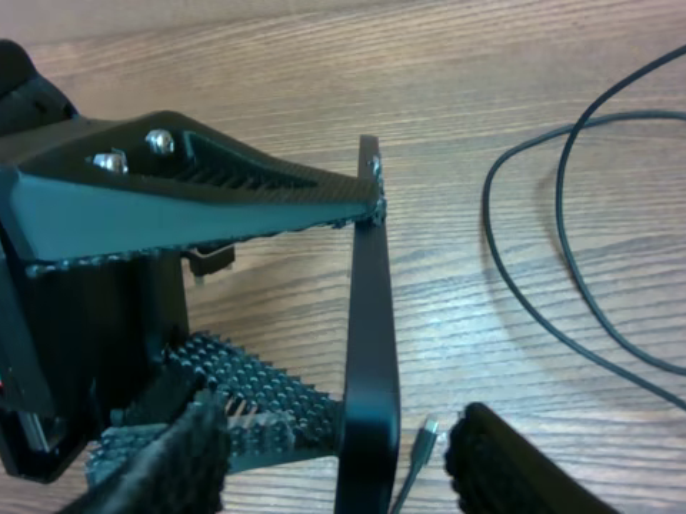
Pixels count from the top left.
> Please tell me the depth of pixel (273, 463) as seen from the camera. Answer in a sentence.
Pixel (273, 463) has a depth from the camera of 5.6 inches.
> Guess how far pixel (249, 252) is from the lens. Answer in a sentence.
Seen from the camera, pixel (249, 252) lies at a depth of 14.7 inches.
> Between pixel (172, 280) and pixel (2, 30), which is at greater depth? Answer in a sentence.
Ranking pixel (172, 280) and pixel (2, 30) by depth, the farther comes out as pixel (2, 30).
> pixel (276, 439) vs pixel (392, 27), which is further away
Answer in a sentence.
Of the two, pixel (276, 439) and pixel (392, 27), the farther is pixel (392, 27).
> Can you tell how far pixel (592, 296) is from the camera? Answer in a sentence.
Pixel (592, 296) has a depth from the camera of 12.6 inches.
